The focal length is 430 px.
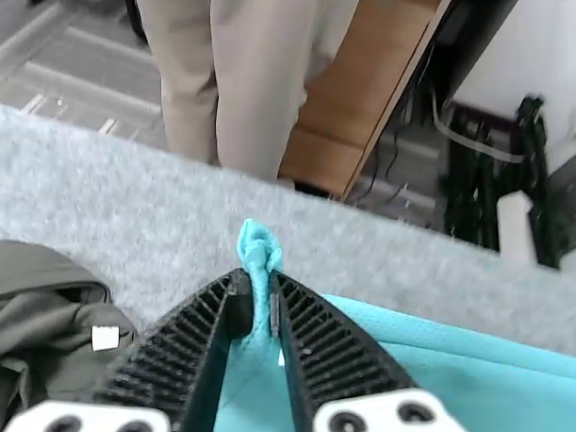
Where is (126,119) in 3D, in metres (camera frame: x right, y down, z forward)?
(-0.444, -0.266, 1.162)

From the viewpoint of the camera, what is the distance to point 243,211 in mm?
340

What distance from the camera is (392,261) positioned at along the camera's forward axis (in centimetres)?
33.3

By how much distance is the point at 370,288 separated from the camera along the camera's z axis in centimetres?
31.9

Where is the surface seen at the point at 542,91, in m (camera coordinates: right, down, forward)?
(0.721, -0.355, 1.241)

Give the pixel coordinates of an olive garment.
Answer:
(39, 307)

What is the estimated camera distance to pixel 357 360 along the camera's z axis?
9.2 centimetres

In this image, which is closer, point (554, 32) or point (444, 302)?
point (444, 302)

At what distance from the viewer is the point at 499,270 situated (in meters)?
0.344

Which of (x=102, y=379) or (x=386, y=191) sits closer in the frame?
(x=102, y=379)

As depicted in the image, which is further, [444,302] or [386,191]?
[386,191]

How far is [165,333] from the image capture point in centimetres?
10.2

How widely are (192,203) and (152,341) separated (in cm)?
24.4

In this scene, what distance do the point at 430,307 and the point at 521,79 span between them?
1159 mm

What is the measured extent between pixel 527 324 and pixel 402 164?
101.7 centimetres

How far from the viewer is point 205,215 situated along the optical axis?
33.1cm

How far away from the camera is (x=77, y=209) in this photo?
317mm

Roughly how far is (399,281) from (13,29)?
1.486 meters
